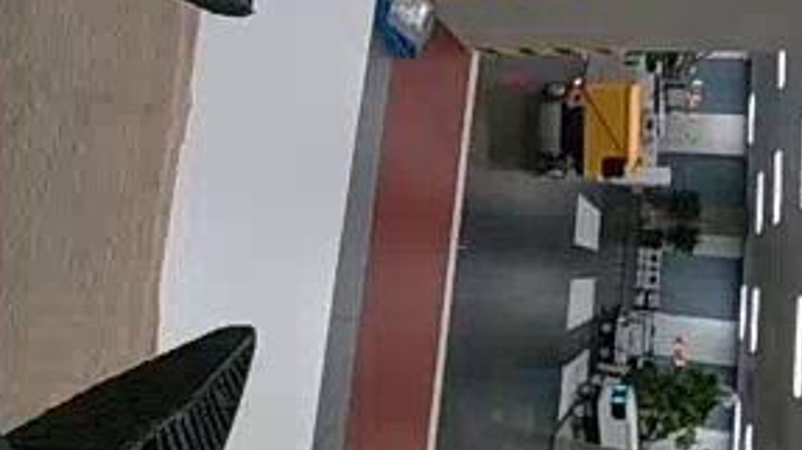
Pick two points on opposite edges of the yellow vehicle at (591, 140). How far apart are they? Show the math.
True size ~ 71.3 cm
Opposite edges: (591, 85), (591, 177)
Size in the image = 177 - 85 = 92 px
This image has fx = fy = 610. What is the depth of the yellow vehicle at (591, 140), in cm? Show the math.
Depth = focal length * true size / size in the image = 610 * 71.3 / 92 = 472.8 cm
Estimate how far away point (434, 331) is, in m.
3.001
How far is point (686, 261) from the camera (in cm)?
1497.7
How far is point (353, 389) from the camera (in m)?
2.271
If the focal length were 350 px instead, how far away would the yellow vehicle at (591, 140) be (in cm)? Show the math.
Depth = focal length * true size / size in the image = 350 * 71.3 / 92 = 271.2 cm
